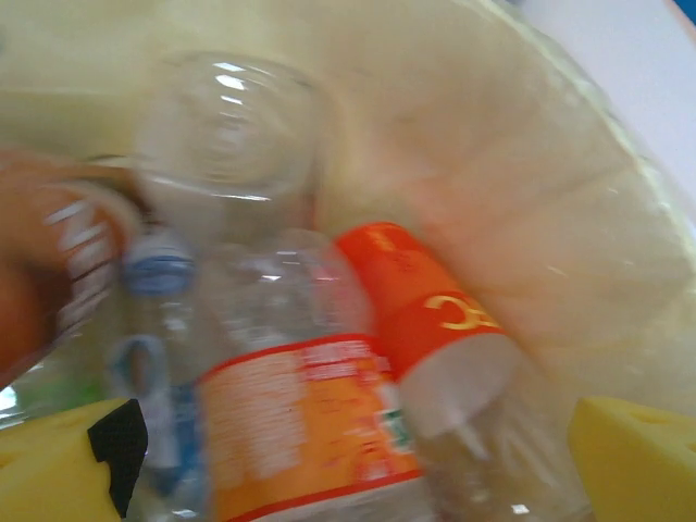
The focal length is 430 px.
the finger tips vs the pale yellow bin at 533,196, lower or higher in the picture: lower
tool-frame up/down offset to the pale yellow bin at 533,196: 26 millimetres up
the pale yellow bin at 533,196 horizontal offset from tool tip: 65 millimetres right
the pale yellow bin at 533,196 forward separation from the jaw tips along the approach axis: 81 millimetres
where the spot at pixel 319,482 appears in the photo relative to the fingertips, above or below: below
